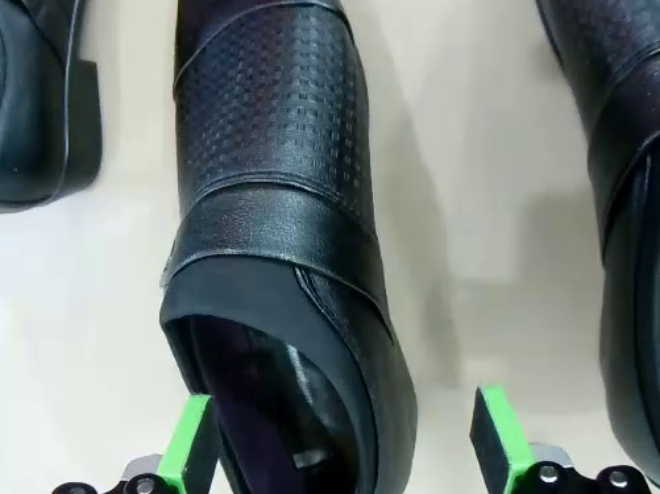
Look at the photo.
> What is the distance between the point at (507, 481) and the shoe at (274, 203), measured point to point, in m?
0.094
> Is the point at (190, 327) more in the foreground than the point at (534, 7)?
Yes.
> Measure the point at (84, 412) to the point at (257, 199), straight line. I need it in m.
0.274
> How far apart are the point at (190, 327) and the point at (604, 59) in real space, point to point, in m?
0.146
> I want to know how far the shoe at (274, 203) is from the camera. I need it in m.
0.133
> What's the camera's distance to the point at (84, 412), in m?
0.309
> What depth does the camera see the point at (257, 199) at, in m?
0.134
